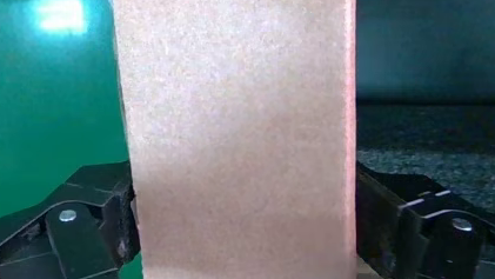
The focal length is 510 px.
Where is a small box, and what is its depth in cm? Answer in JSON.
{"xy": [235, 55], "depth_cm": 12.3}
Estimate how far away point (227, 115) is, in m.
0.127
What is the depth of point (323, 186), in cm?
12.8
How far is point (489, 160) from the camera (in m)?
0.326
